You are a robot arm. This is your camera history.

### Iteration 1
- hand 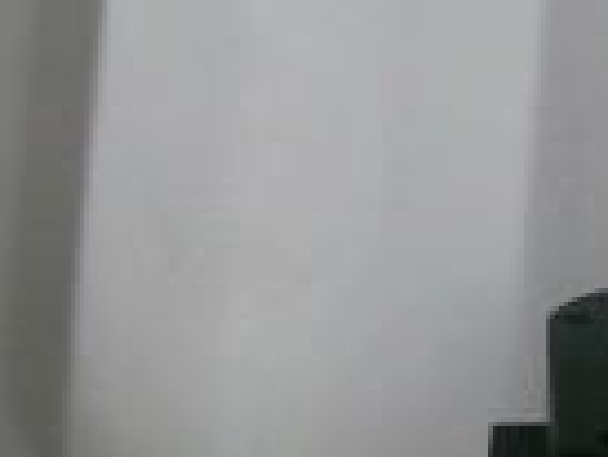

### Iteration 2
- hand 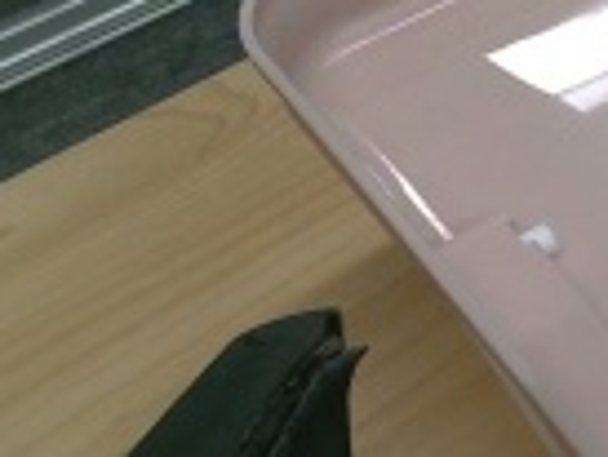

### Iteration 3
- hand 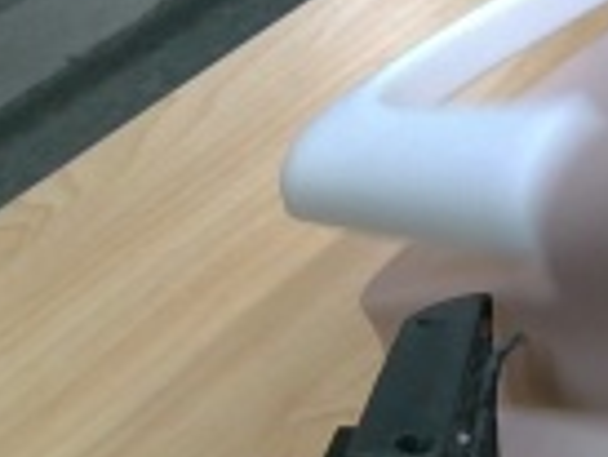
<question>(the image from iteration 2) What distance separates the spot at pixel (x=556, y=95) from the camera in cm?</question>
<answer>about 19.8 cm</answer>
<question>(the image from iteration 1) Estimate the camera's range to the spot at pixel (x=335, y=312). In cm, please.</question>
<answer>about 18.5 cm</answer>
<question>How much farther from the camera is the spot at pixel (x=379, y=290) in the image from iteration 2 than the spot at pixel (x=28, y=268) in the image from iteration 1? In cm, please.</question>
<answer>8.6 cm</answer>
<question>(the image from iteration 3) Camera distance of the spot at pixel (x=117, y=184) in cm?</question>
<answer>about 42.9 cm</answer>
